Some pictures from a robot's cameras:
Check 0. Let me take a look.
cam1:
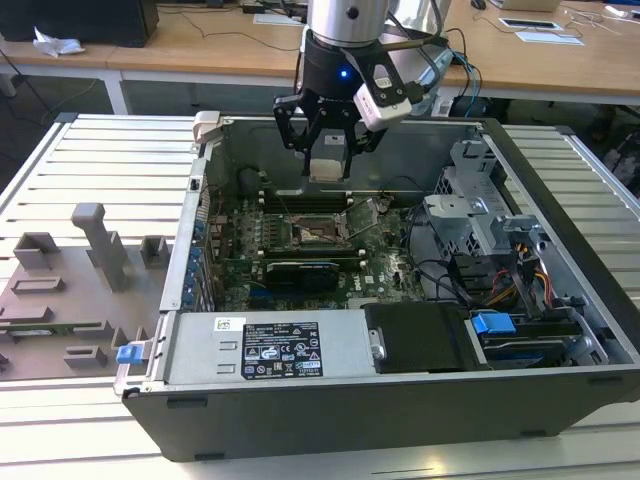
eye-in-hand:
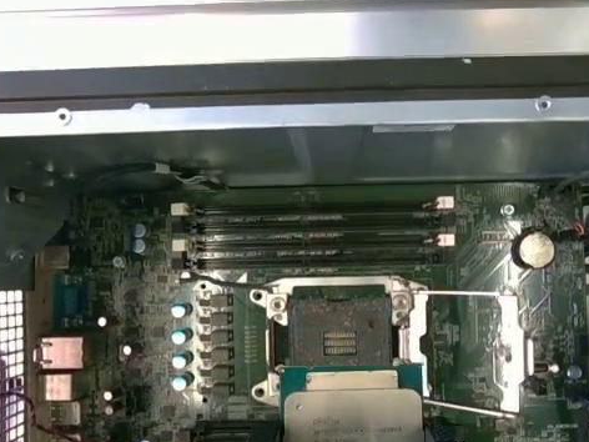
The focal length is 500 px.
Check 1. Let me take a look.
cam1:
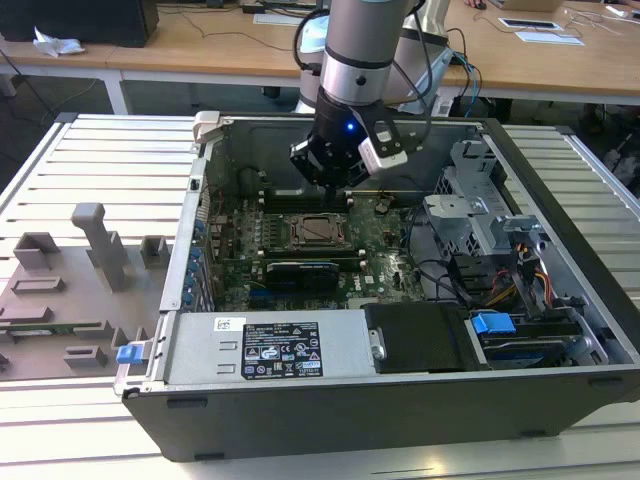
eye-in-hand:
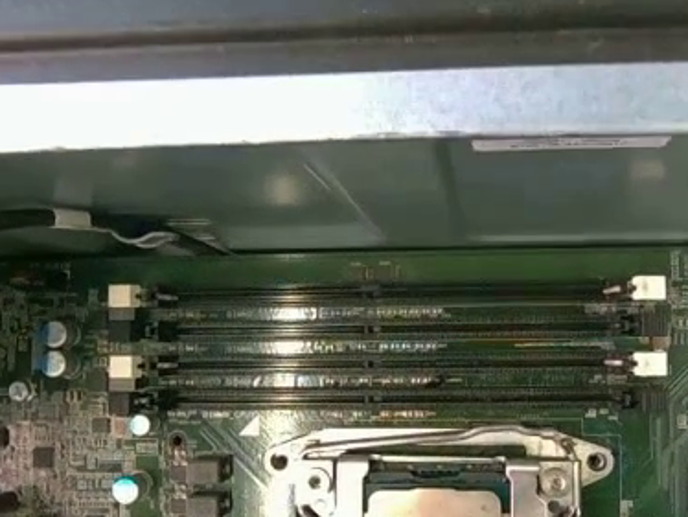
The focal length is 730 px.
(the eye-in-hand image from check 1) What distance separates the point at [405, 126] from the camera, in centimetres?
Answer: 7.1
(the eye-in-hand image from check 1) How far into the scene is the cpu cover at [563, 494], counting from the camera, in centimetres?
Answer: 19.7
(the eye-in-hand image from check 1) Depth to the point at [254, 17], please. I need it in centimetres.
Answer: 7.3
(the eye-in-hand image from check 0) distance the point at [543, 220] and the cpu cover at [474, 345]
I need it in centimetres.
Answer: 8.3
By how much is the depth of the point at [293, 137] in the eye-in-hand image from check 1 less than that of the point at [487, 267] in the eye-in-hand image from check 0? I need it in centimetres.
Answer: 20.6
